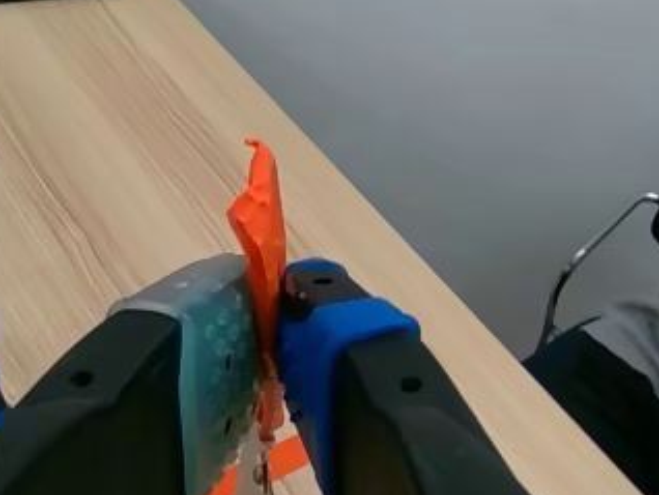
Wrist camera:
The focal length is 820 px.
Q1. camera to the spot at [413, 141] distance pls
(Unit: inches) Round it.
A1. 40

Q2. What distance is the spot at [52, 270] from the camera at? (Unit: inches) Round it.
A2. 21

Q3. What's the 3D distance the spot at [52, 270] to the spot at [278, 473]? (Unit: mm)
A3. 202

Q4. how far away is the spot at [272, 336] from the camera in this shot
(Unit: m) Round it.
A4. 0.12

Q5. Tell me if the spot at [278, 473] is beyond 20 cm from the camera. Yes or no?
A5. Yes

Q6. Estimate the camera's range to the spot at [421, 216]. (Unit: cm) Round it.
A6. 109

